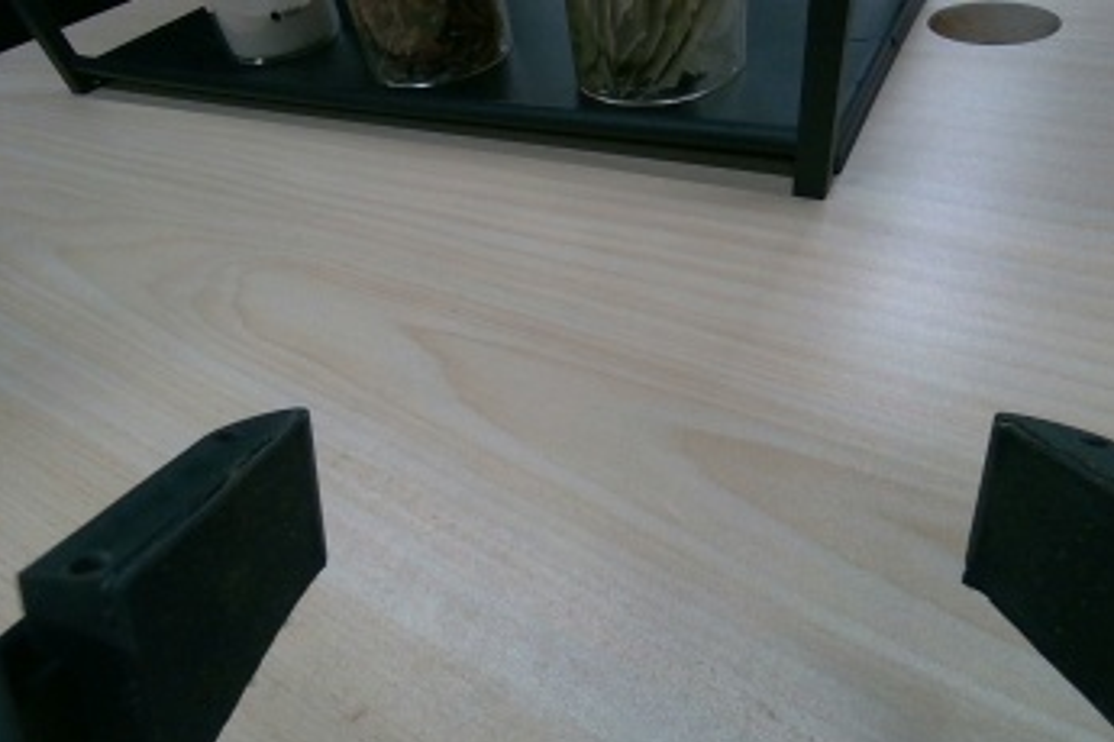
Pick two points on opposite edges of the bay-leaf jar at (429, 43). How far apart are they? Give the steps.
Actual size: about 6.3 cm
Edges: (360, 43), (508, 43)
Apparent size = 508 - 360 = 148 px
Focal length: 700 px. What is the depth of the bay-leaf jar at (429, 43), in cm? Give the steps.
Depth = focal length * actual size / apparent size = 700 * 6.3 / 148 = 29.8 cm
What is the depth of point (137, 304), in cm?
22.3
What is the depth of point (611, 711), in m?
0.119
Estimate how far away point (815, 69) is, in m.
0.190
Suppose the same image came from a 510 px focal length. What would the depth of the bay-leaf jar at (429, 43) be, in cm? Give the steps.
Depth = focal length * actual size / apparent size = 510 * 6.3 / 148 = 21.7 cm
